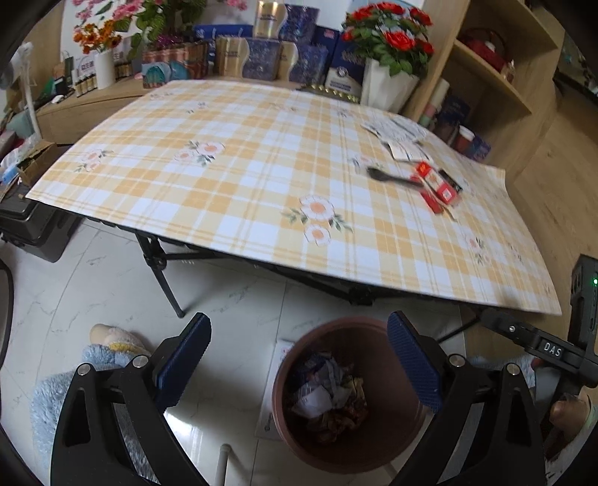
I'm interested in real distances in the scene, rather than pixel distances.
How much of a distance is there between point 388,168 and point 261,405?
62.7 cm

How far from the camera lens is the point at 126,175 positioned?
0.726 feet

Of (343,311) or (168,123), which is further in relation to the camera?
(343,311)

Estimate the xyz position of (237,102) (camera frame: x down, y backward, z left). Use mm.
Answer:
(-310, -405, 127)

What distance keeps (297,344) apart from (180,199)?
0.245 m

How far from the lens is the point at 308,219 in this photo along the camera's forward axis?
0.777 ft

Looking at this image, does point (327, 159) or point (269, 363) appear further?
point (269, 363)

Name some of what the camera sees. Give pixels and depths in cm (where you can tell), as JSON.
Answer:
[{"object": "dark fork", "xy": [388, 177], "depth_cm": 32.3}, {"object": "worktop", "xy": [232, 178], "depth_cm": 25.1}, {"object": "fuzzy blue slipper", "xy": [102, 356]}]

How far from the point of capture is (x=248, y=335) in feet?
2.020

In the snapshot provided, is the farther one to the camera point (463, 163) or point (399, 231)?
point (463, 163)

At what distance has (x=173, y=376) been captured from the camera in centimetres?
6.4

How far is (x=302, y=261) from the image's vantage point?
20.5 centimetres

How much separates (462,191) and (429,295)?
333 millimetres

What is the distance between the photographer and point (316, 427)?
1.134 ft

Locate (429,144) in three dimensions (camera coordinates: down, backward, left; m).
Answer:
(-0.301, -0.534, -0.382)

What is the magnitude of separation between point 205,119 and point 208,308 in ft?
1.686

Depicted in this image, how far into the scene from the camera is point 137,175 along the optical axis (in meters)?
0.225

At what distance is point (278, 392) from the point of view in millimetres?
260
